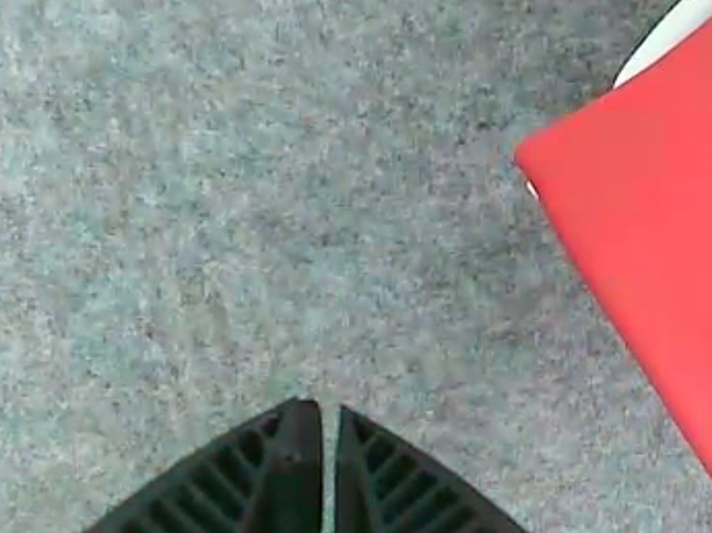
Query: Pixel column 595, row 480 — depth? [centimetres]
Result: Roughly 28.4 centimetres
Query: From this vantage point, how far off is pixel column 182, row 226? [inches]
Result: Roughly 10.3 inches
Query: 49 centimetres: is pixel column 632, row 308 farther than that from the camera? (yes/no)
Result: No
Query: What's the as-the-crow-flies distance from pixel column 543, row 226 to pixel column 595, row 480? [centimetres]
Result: Roughly 8.1 centimetres
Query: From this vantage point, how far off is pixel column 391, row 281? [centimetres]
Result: Roughly 26.9 centimetres
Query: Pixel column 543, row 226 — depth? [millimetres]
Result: Roughly 270 millimetres
